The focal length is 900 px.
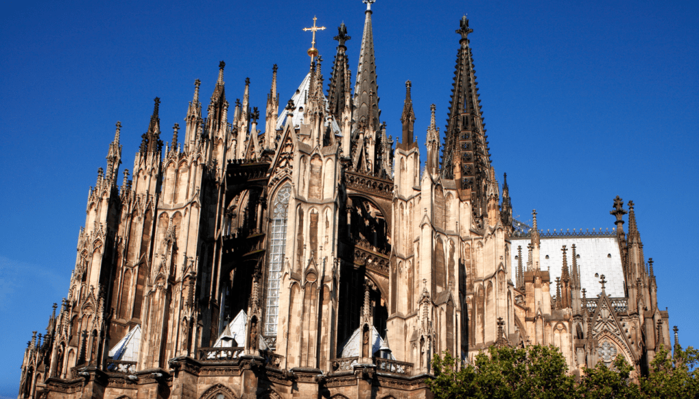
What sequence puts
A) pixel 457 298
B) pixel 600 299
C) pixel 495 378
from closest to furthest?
pixel 495 378 → pixel 457 298 → pixel 600 299

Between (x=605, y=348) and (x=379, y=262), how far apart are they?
2600cm

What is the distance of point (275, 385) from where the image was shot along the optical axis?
130ft

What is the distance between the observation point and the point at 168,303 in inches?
1657

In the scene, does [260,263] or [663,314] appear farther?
[663,314]

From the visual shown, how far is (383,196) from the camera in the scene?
1999 inches

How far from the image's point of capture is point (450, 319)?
44.1 metres

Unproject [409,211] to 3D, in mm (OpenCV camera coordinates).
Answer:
(3235, 621, 48062)

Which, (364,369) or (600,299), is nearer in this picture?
(364,369)

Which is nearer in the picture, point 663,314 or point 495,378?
point 495,378

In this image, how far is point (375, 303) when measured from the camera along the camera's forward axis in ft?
159

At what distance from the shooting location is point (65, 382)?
1651 inches

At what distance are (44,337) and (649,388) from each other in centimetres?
3181

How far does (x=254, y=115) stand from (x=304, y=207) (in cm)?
1793

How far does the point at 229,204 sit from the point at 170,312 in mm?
10856

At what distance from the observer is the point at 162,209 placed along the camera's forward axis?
46.0 metres

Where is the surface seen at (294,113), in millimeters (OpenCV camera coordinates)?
(-3610, -5651, 58969)

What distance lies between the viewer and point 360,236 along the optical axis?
51.4m

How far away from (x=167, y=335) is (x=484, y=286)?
18.2 meters

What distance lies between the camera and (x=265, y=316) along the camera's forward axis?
45.5 meters

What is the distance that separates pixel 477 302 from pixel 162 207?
17946 mm

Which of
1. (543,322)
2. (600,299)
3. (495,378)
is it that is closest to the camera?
(495,378)

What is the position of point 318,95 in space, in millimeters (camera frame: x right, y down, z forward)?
(-1649, -5509, 47656)
